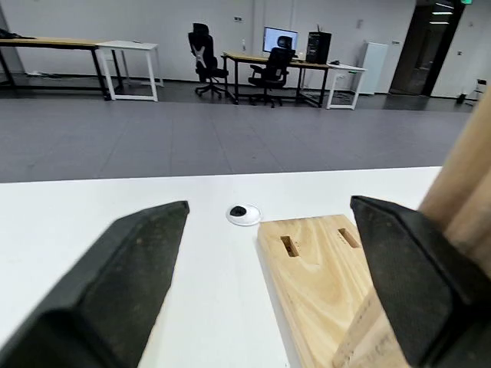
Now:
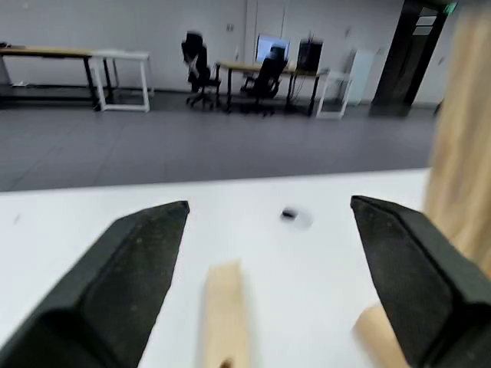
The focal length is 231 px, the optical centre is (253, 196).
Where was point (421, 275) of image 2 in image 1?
on the gripper
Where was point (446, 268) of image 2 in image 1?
on the gripper
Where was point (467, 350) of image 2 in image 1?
on the gripper
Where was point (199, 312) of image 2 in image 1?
hidden
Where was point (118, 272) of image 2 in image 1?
on the gripper
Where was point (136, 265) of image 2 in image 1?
on the gripper
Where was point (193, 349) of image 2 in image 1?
hidden
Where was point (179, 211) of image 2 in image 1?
on the gripper
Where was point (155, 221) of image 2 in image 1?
on the gripper
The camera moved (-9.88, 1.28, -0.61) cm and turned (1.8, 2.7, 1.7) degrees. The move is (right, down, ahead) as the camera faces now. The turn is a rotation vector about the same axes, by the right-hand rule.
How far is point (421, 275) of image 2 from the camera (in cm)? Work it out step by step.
In image 1: it moves with the camera, so can't triangulate
Depth by eye: about 5.8 cm
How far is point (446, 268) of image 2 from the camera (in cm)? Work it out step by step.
In image 1: it moves with the camera, so can't triangulate
Depth by eye: about 5.3 cm
